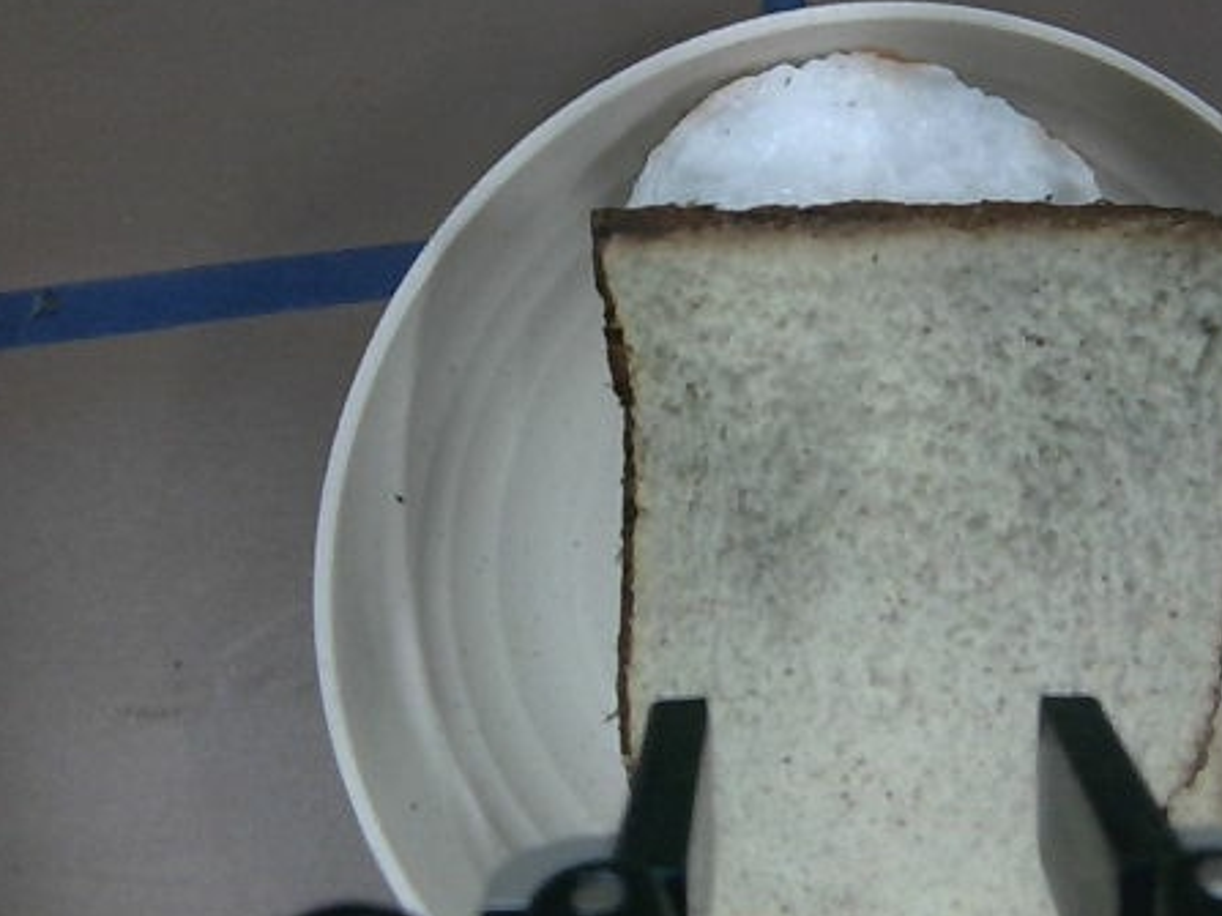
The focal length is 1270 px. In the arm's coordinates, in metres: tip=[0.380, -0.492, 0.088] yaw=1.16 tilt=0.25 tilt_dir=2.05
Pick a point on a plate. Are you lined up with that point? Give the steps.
Plate: pixel (474, 485)
Going straight down, the gripper lands at: (807, 692)
Offset right in the picture ~ -0.055 m
Offset up in the picture ~ 0.034 m
Picture right, in the arm's axes = (cos(yaw), sin(yaw)) = (cos(1.16), sin(1.16)) = (0.399, 0.917)
Picture up, in the arm's axes = (-sin(yaw), cos(yaw)) = (-0.917, 0.399)
Move = offset right * picture right + offset up * picture up = -0.055 * (0.399, 0.917) + 0.034 * (-0.917, 0.399) = (-0.053, -0.037) m
Target = tip + move = (0.380, -0.492) + (-0.053, -0.037) = (0.327, -0.529) m
Length of the move = sqrt((-0.053)**2 + (-0.037)**2) = 0.065 m
Lined up (within 0.02 m)? 0.065 >= 0.02, so no
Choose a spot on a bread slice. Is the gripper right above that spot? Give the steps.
Bread slice: pixel (941, 436)
Going straight down, the gripper lands at: (807, 692)
Offset right in the picture ~ 0.019 m
Offset up in the picture ~ 0.041 m
Picture right, in the arm's axes = (cos(yaw), sin(yaw)) = (cos(1.16), sin(1.16)) = (0.399, 0.917)
Picture up, in the arm's axes = (-sin(yaw), cos(yaw)) = (-0.917, 0.399)
Move = offset right * picture right + offset up * picture up = 0.019 * (0.399, 0.917) + 0.041 * (-0.917, 0.399) = (-0.030, 0.034) m
Target = tip + move = (0.380, -0.492) + (-0.030, 0.034) = (0.350, -0.458) m
Length of the move = sqrt((-0.030)**2 + 0.034**2) = 0.045 m
Lined up (within 0.02 m)? 0.045 >= 0.02, so no
